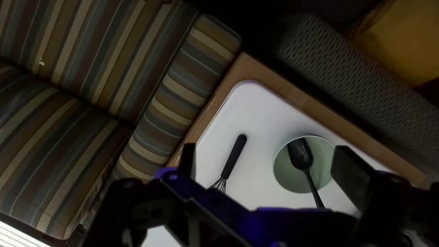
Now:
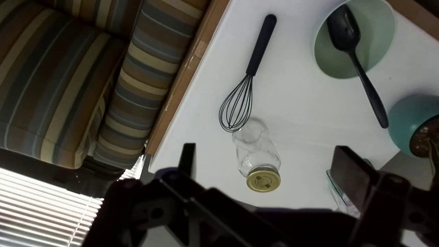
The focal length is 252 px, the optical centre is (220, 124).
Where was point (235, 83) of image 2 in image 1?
[212, 181]
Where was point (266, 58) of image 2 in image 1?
[239, 165]
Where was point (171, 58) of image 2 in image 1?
[163, 152]
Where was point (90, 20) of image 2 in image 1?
[105, 107]
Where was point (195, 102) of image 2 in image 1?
hidden
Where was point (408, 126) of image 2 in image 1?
hidden
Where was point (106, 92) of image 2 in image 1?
[105, 173]
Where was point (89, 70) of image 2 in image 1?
[94, 153]
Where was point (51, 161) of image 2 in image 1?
[45, 231]
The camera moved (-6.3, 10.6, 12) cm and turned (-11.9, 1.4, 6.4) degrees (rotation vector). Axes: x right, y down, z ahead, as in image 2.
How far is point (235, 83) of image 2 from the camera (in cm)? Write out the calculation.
Same point in image 1: (212, 181)
Lens distortion: small
Without the rotation = (212, 181) rotated by (11.9, -1.4, -6.4) degrees = (209, 129)
Parallax in y = 129 − 83 = 46 px
Pixels from centre = 129 − 124 = 5 px
Depth = (focal length × move down − pixels from centre × move ahead) / parallax = (252 × 10.6 − 5 × 12) / 46 = (2671.2 − 60) / 46 = 2611.2 / 46 = 56.8 cm
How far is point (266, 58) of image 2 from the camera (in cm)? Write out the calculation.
Same point in image 1: (239, 165)
Lens distortion: small
Without the rotation = (239, 165) rotated by (11.9, -1.4, -6.4) degrees = (234, 110)
Parallax in y = 110 − 58 = 52 px
Pixels from centre = 110 − 124 = -14 px
Depth = (focal length × move down − pixels from centre × move ahead) / parallax = (252 × 10.6 − (-14) × 12) / 52 = (2671.2 − (-168)) / 52 = 2839.2 / 52 = 54.6 cm
